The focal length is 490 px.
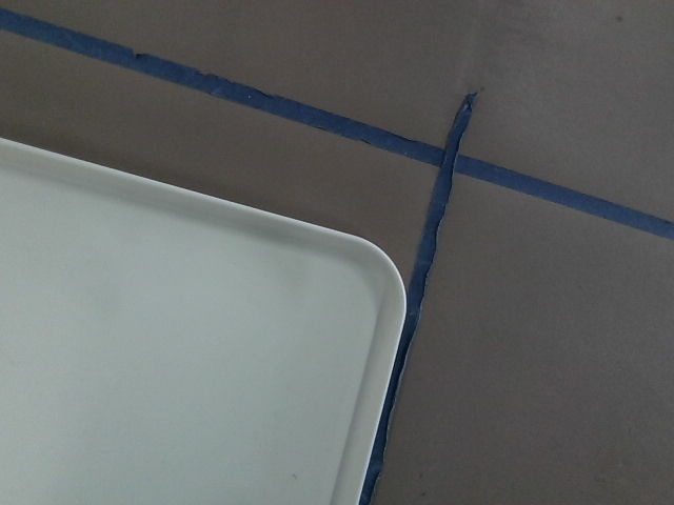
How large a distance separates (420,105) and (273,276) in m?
0.119

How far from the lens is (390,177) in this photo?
0.844 feet

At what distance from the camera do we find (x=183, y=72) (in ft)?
0.793

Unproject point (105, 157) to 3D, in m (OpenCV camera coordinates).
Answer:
(-0.111, -0.047, 0.235)

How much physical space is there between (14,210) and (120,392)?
0.098m

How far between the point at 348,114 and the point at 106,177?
12.2cm

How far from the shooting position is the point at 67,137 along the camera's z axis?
0.761ft

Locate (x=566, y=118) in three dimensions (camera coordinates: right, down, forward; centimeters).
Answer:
(12.8, -7.7, 27.5)

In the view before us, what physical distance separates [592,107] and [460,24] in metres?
0.089

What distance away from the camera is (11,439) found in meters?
0.223

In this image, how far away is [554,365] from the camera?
0.888 ft

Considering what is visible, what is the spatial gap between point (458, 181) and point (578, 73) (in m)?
0.096

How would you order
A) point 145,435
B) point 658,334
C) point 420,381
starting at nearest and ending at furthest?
1. point 145,435
2. point 420,381
3. point 658,334

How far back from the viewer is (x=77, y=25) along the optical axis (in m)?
0.234

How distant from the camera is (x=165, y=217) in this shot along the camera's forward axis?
23.7 cm

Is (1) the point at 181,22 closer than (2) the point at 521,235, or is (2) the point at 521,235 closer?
(1) the point at 181,22

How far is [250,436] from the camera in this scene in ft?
0.789

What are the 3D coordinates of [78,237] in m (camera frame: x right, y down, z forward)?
(-0.122, -0.008, 0.230)

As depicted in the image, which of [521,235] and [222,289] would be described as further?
[521,235]

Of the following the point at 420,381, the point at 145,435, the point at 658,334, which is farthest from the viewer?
the point at 658,334

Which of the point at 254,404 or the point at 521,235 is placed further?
the point at 521,235

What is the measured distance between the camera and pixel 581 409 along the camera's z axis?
273 millimetres

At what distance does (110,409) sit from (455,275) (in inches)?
7.24
